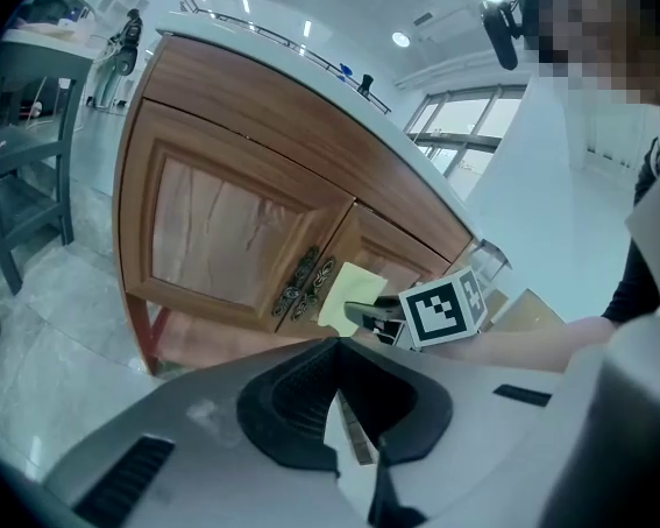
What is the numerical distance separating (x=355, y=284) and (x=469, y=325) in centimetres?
16.8

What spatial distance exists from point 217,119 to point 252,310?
265mm

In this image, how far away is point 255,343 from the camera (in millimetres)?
516

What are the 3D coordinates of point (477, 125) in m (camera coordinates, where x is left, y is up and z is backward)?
(-2.970, 2.731, -2.246)

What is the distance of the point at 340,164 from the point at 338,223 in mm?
71

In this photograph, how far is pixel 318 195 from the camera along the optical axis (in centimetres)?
19.2

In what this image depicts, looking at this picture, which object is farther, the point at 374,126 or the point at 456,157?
the point at 456,157

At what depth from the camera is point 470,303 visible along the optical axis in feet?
0.497

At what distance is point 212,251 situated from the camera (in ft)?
0.676

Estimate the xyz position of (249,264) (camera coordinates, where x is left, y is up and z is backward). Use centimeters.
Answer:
(11.0, -0.1, -22.9)

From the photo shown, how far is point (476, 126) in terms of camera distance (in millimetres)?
2269

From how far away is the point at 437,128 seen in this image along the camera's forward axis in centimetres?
319.6

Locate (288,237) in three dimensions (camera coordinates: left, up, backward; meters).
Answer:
(0.053, 0.034, -0.218)

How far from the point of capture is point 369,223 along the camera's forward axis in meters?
0.229

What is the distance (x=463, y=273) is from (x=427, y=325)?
0.225 feet

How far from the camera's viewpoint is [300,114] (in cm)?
13.6

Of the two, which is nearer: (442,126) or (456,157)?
(456,157)

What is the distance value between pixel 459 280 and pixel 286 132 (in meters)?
0.226

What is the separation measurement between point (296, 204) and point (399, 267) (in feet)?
0.694

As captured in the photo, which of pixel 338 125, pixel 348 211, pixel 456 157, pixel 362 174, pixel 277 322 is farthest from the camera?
pixel 456 157

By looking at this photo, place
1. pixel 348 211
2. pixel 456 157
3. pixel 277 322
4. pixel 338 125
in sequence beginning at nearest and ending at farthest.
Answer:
pixel 338 125, pixel 348 211, pixel 277 322, pixel 456 157

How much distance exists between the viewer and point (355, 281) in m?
0.274

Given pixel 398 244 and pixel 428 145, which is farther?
pixel 428 145
